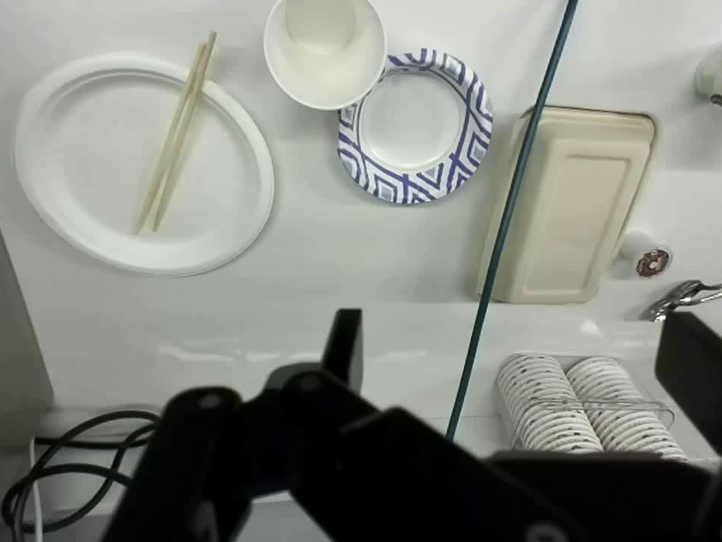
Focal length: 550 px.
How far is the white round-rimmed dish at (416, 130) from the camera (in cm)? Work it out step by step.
Real span ≈ 15.0 cm
Opposite edges: (365, 189), (471, 69)
Apparent span = √((471 - 365)² + (189 - 69)²) = 160 px
Depth = focal length · real span / apparent span = 550 · 15.0 / 160 = 51.6 cm
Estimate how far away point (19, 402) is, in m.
0.638
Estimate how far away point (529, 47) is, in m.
0.527
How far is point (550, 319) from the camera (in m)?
0.740
